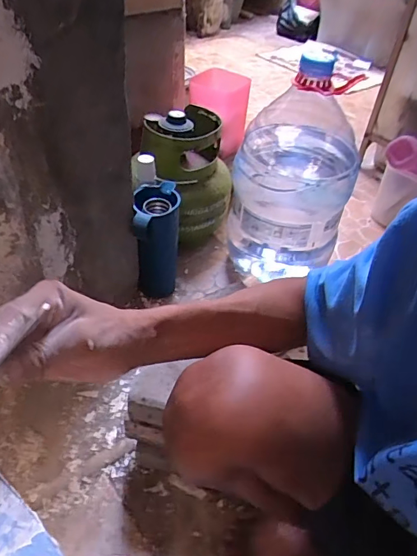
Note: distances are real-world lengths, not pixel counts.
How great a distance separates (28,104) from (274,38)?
7.280 ft

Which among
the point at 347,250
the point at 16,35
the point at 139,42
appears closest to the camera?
the point at 16,35

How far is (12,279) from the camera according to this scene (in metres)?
0.688

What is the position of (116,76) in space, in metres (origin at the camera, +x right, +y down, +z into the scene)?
(-0.128, -0.281, 0.608)

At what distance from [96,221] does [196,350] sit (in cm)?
40.6

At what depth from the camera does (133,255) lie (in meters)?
0.826

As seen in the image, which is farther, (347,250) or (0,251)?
(347,250)

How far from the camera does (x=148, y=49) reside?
40.65 inches

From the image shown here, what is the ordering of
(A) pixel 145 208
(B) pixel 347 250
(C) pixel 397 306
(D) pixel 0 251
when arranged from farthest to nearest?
(B) pixel 347 250 > (A) pixel 145 208 > (D) pixel 0 251 > (C) pixel 397 306

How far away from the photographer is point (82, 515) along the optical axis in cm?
63.4

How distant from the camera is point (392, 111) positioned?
4.153 feet

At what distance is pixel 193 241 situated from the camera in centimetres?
104.8

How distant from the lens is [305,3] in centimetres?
240.1

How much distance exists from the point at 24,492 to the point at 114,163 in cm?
51.5

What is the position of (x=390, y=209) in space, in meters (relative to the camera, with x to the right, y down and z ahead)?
(0.502, -0.188, 1.204)

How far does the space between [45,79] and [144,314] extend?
0.375m

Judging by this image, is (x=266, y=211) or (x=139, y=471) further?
(x=266, y=211)

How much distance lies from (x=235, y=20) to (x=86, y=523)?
2.599 metres

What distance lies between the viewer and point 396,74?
3.859 feet

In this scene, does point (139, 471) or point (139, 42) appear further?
point (139, 42)

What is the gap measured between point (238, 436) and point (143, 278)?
0.601 meters

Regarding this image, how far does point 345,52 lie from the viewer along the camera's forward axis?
2044 millimetres

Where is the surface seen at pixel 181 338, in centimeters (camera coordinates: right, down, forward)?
(-2.4, 5.3, 37.8)
